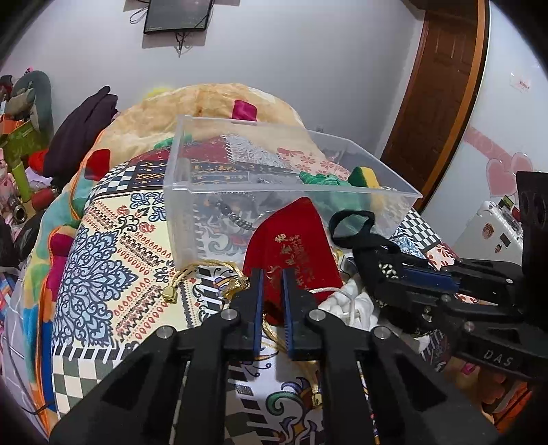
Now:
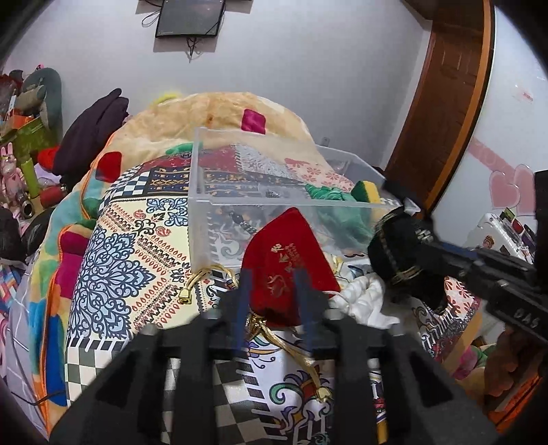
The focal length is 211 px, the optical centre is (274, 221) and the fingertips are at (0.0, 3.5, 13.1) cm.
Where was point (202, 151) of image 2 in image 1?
[190, 142]
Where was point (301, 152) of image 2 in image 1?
[295, 139]
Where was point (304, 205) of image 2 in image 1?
[297, 191]
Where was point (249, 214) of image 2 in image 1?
[239, 205]
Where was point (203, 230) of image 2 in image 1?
[189, 224]
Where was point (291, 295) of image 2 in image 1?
[281, 293]
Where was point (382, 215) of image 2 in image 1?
[381, 200]
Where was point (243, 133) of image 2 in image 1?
[233, 123]
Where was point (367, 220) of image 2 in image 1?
[366, 207]
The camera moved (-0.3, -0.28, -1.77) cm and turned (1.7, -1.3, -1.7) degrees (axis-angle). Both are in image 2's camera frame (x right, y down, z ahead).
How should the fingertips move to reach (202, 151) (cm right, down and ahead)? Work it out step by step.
Match in image 1: (190, 142)
Lens distortion: too large to triangulate
Estimated depth ~ 25.5 cm
Right of the camera ~ -9.5 cm
Down from the camera ~ -9.2 cm
From the fingertips = (right, down, depth) - fingertips = (-9.5, -9.2, 25.5) - (0.0, 3.5, 13.1) = (-9.5, -12.7, 12.4) cm
Between the fingers? no
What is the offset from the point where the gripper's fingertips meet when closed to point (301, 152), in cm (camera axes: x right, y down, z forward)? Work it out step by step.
Match in image 1: (295, 139)
Lens distortion: small
With the camera's turn undone = (295, 139) rotated by (-1.7, 1.3, 1.7) degrees = (302, 147)
Shift in y = 147 - 152 = -5 px, too small to triangulate
Estimated depth ~ 30.0 cm
Right of the camera ~ 4.1 cm
Down from the camera ~ -10.3 cm
From the fingertips = (right, down, depth) - fingertips = (4.1, -10.3, 30.0) - (0.0, 3.5, 13.1) = (4.1, -13.8, 16.9) cm
Between the fingers? no
